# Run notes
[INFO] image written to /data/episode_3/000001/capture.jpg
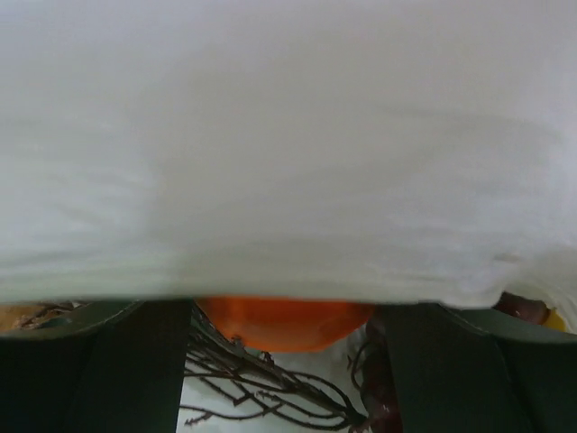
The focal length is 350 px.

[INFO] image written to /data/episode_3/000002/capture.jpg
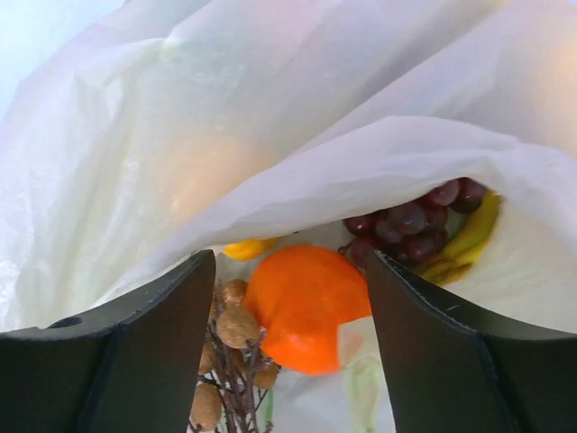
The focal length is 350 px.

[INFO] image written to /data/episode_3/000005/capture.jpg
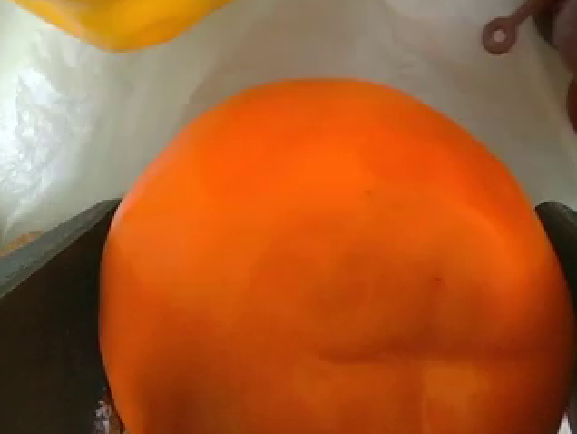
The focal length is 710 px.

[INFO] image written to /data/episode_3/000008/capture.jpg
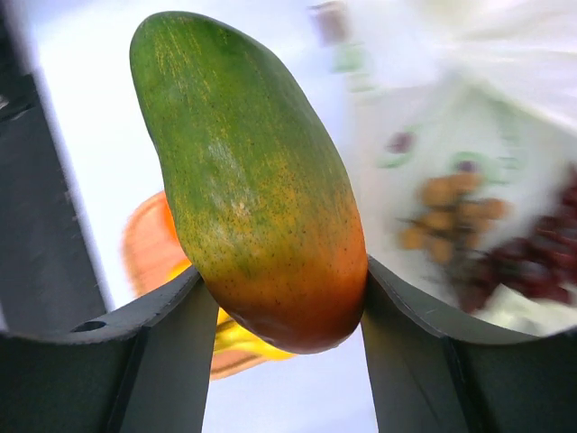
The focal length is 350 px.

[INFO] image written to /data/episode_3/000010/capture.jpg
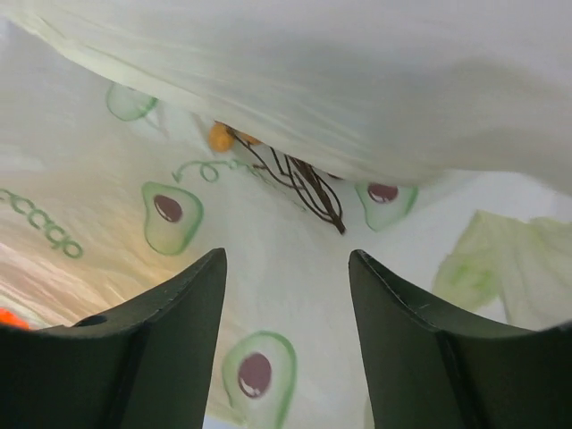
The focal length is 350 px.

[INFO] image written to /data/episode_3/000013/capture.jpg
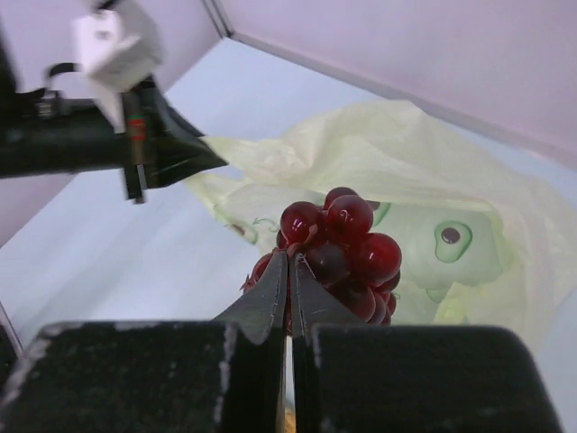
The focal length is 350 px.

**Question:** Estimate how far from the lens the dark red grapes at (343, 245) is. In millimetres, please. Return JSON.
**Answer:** {"answer_mm": 156}

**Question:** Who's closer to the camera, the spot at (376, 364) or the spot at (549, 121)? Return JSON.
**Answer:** {"answer": "spot at (376, 364)"}

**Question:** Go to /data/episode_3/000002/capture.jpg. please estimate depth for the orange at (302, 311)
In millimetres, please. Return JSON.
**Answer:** {"answer_mm": 202}

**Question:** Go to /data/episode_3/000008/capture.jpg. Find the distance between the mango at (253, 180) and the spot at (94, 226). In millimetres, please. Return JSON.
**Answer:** {"answer_mm": 360}

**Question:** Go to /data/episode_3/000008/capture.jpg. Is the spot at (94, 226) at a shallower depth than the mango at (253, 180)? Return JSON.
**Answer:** {"answer": false}

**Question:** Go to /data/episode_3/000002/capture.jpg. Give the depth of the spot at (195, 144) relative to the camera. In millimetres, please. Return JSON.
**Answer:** {"answer_mm": 268}

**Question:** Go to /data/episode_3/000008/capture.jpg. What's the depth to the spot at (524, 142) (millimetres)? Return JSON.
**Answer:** {"answer_mm": 370}

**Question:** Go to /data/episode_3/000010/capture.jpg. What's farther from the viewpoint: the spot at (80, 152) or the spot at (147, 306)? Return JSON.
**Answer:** {"answer": "spot at (80, 152)"}

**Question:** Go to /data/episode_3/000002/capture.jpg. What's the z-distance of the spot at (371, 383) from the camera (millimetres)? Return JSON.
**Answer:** {"answer_mm": 248}

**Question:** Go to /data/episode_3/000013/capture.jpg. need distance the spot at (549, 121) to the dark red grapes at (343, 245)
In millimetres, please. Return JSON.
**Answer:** {"answer_mm": 435}

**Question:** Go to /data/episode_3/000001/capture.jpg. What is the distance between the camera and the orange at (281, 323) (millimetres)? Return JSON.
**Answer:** {"answer_mm": 117}

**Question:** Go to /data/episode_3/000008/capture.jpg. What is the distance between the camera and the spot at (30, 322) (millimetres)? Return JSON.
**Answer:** {"answer_mm": 387}

